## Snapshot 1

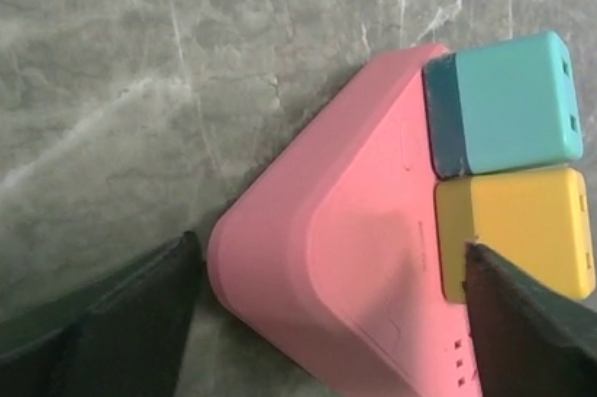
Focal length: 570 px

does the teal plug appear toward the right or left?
right
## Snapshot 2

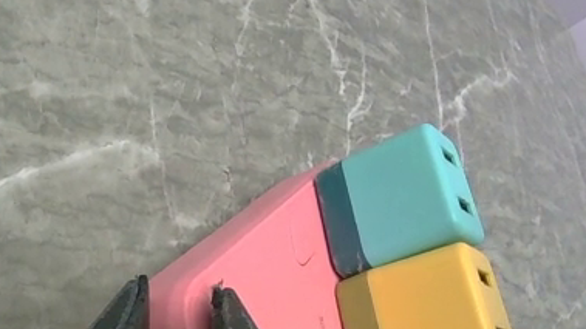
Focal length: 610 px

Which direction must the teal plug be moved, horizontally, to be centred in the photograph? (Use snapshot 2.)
left
